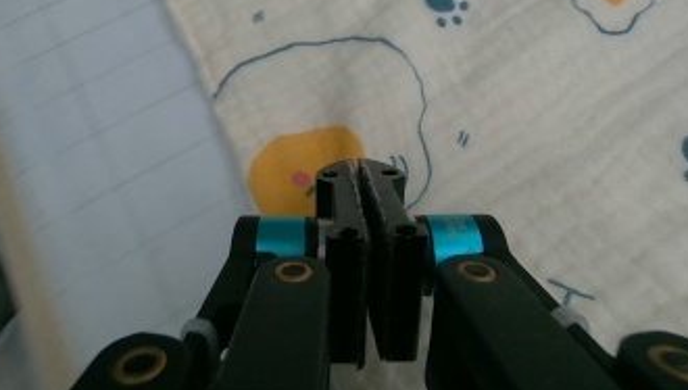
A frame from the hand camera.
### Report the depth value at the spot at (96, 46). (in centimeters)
13.9 centimeters or so.

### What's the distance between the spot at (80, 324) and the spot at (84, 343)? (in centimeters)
approx 0.5 centimeters

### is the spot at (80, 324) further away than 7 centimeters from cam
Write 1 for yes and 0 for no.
1

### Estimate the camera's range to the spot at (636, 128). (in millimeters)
127 millimeters.

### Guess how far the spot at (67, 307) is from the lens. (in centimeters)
Roughly 10.7 centimeters.

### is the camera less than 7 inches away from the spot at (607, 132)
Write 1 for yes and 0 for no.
1

